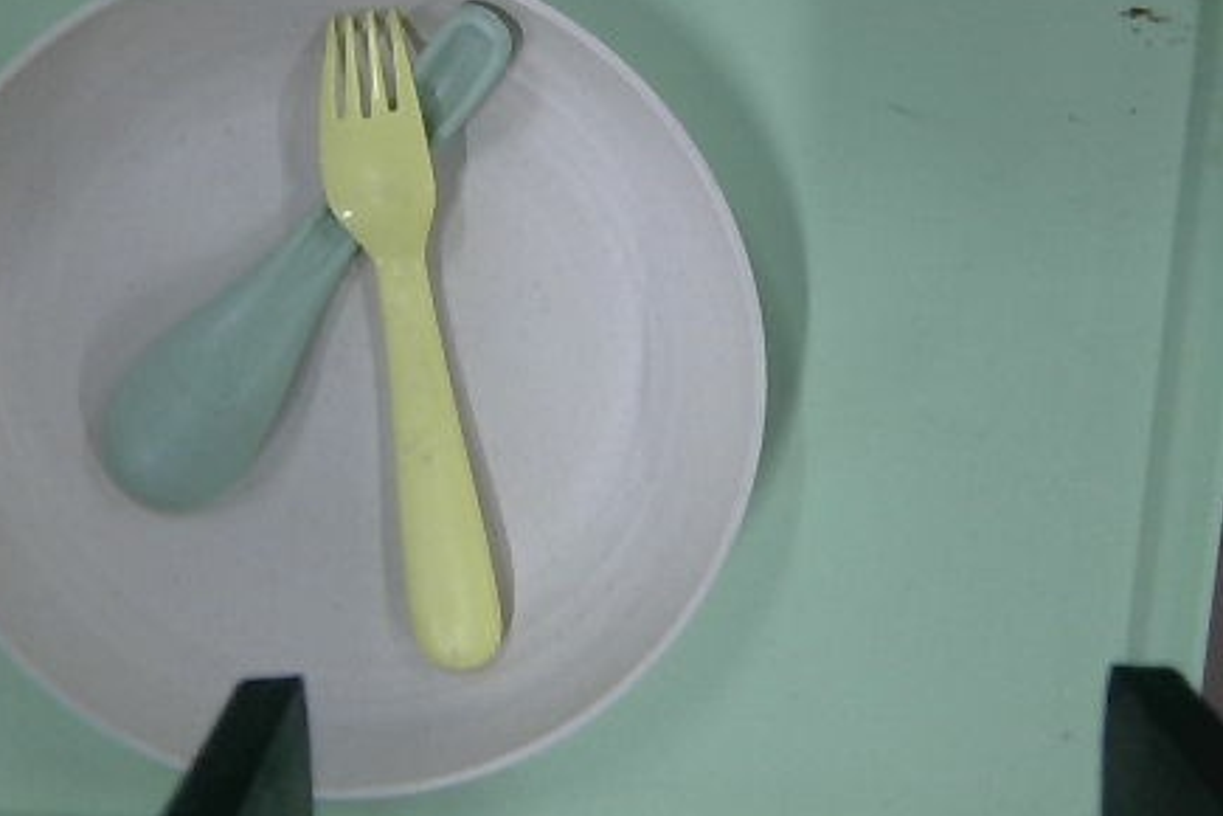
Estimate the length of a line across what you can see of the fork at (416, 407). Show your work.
Physical span ≈ 15.9 cm
Edge pixels: (352, 17), (460, 666)
Apparent span = √((460 − 352)² + (666 − 17)²) = 658 px
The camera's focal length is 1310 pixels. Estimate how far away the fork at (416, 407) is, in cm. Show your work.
Depth = focal length × physical span / apparent span = 1310 × 15.9 / 658 = 31.7 cm
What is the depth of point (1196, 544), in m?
0.325
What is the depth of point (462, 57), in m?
0.297
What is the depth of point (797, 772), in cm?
33.5
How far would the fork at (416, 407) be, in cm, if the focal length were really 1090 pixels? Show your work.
Depth = focal length × physical span / apparent span = 1090 × 15.9 / 658 = 26.3 cm
